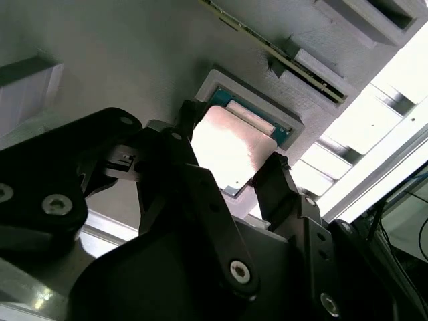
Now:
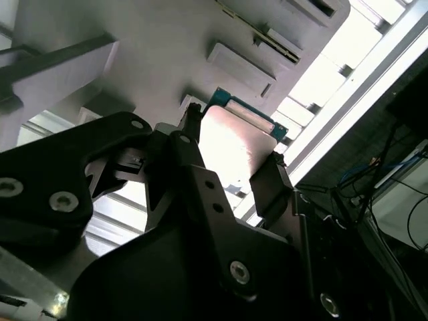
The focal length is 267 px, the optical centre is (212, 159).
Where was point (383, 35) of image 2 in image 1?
out of view
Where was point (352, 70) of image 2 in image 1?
[413, 105]
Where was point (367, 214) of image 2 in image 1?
[376, 228]
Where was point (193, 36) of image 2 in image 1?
[175, 57]
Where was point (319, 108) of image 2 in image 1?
[360, 156]
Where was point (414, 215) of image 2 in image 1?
[425, 228]
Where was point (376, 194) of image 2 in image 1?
[386, 206]
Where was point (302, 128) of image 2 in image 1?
[333, 181]
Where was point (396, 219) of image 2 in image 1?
[407, 232]
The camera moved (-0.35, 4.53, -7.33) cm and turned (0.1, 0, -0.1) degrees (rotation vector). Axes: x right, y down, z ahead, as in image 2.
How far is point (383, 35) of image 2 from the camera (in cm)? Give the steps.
Match in image 1: out of view, so can't triangulate
Estimated depth ~ 20.8 cm
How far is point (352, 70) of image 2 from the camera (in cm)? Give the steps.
Match in image 1: (413, 105)
Lens distortion: small
Without the rotation = (413, 105) rotated by (-0.1, 0, 0.1) degrees = (413, 106)
Disparity in x = 413 - 352 = 61 px
Pixels from centre = 413 - 212 = 201 px
Depth = (focal length * move right - pixels from centre * move ahead) / disparity = (267 * (-0.35) - 201 * (-7.33)) / 61 = (-93.45 - (-1473.33)) / 61 = 1379.88 / 61 = 22.6 cm
